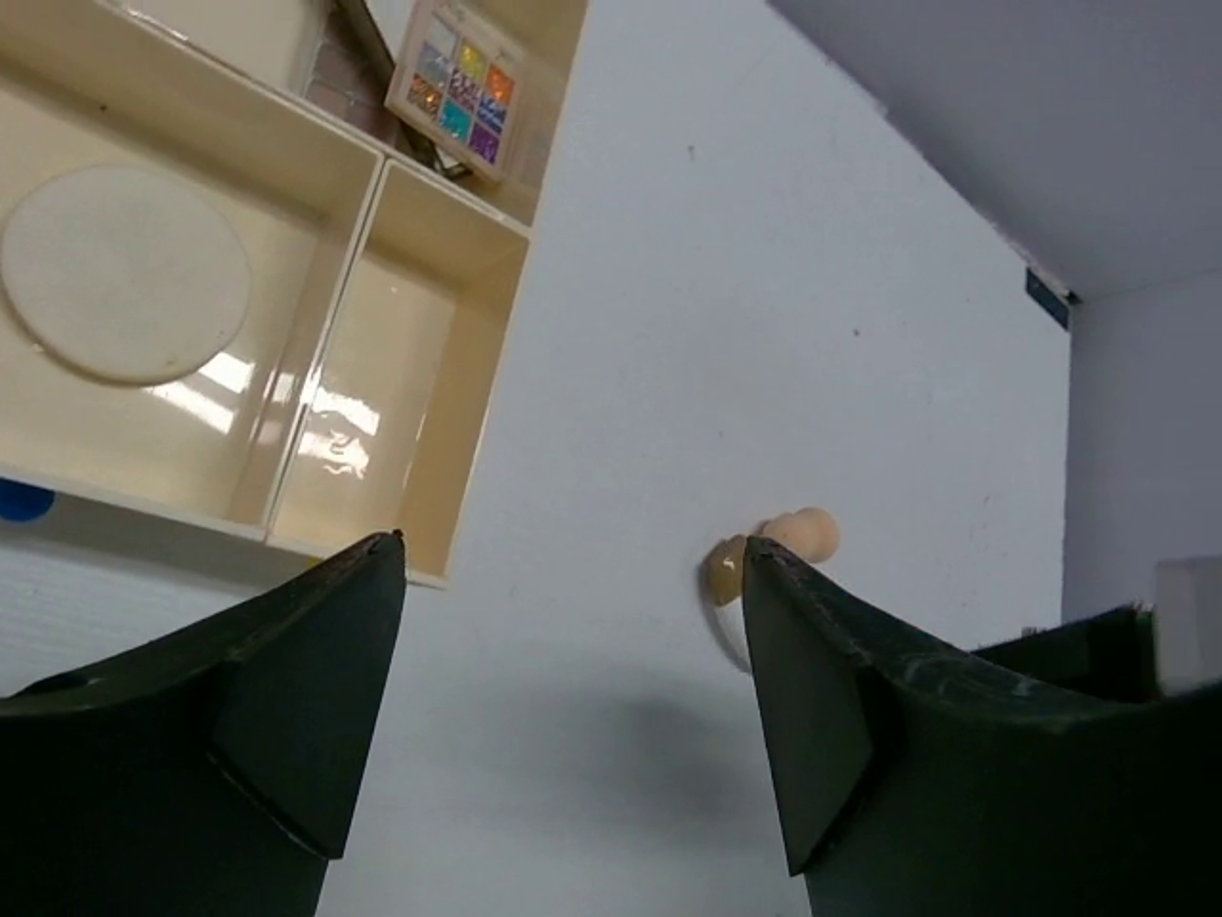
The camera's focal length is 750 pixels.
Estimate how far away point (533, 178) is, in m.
0.368
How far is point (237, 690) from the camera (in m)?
0.082
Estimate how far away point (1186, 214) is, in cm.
74.6
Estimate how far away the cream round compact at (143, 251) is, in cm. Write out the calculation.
Physical size: about 8.9 cm
Endpoints: (47, 348), (201, 194)
Size in pixels = sqrt((201 - 47)^2 + (348 - 194)^2) = 218 px
Depth = focal length * physical size / size in pixels = 750 * 8.9 / 218 = 30.6 cm
